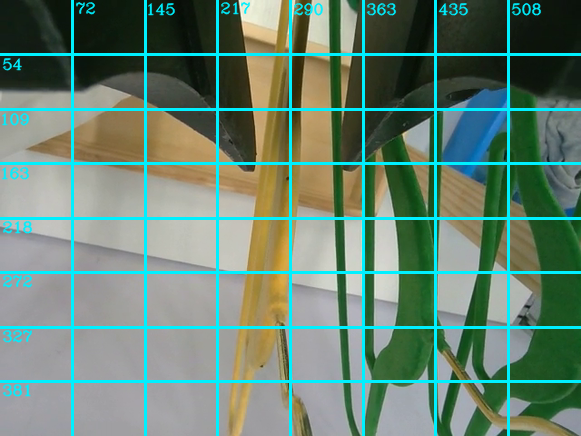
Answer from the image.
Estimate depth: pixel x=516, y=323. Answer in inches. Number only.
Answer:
32.3
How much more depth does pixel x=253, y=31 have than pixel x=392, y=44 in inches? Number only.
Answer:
15.8
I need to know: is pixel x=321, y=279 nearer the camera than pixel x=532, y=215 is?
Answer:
No
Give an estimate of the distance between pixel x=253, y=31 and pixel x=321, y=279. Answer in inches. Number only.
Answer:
17.8
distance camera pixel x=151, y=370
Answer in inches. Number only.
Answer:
17.5
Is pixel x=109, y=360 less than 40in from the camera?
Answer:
Yes
